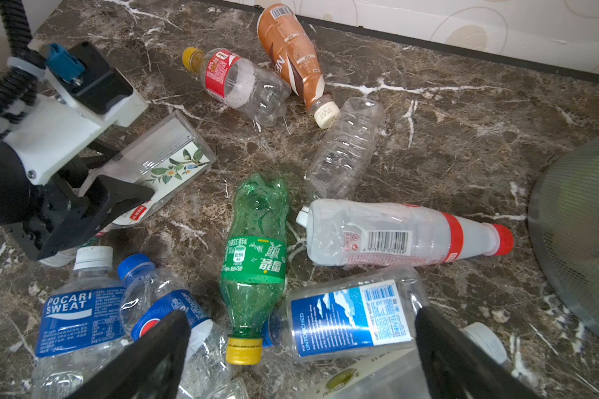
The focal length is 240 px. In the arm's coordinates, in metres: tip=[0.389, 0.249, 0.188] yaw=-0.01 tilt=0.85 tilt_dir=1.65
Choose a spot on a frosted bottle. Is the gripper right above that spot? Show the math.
Frosted bottle: at (385, 234)
Where the gripper would land: (312, 302)
Error right in the picture ≈ 0.066 m
Error up in the picture ≈ 0.052 m
Picture right, in the arm's axes = (cos(yaw), sin(yaw)) = (cos(-0.01), sin(-0.01)) = (1.000, -0.010)
Picture up, in the arm's axes = (-sin(yaw), cos(yaw)) = (0.010, 1.000)
Move = error right × picture right + error up × picture up = 0.066 × (1.000, -0.010) + 0.052 × (0.010, 1.000) = (0.067, 0.051) m
New position = tip + move = (0.389, 0.249) + (0.067, 0.051) = (0.456, 0.300) m
Distance to move = √(0.067² + 0.051²) = 0.084 m
Lined up (within 0.02 m)? 0.084 ≥ 0.02, so no
